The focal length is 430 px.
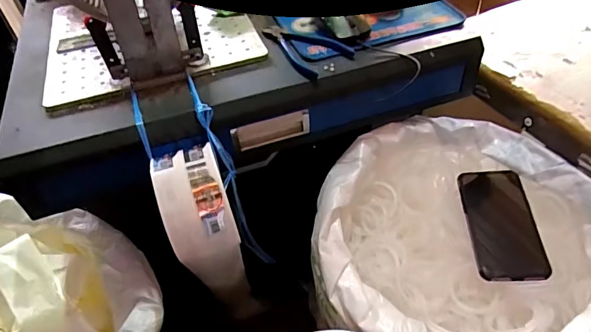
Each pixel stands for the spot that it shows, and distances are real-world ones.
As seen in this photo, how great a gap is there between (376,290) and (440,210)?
150 mm

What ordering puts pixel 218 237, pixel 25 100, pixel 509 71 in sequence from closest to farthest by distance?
pixel 218 237, pixel 25 100, pixel 509 71

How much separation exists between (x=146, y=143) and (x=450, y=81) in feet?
1.417

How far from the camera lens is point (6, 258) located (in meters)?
0.649

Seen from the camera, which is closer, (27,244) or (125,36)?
(125,36)

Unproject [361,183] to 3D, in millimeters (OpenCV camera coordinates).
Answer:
(100, 26, 645)

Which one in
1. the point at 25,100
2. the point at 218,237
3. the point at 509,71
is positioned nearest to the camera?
the point at 218,237

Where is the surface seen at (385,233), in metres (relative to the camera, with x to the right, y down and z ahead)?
(0.133, 0.100, 0.628)

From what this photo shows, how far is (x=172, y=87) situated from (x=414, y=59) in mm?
320

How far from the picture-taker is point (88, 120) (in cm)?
51.5

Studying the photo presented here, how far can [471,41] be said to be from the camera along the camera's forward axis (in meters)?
0.603

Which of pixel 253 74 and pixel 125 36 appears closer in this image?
pixel 125 36

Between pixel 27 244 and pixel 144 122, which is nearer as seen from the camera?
pixel 144 122

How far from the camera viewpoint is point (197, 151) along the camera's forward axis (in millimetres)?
489

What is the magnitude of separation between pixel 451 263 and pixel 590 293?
0.155m

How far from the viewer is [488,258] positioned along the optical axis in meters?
0.546

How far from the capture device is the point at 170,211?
454mm

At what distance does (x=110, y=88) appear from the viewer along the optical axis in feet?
1.802

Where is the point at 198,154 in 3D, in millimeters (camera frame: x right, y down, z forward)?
(-110, -13, 487)

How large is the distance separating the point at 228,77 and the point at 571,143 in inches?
18.35

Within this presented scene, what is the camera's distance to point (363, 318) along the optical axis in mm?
515

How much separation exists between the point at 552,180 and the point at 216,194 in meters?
0.452

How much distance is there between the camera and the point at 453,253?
1.894 ft
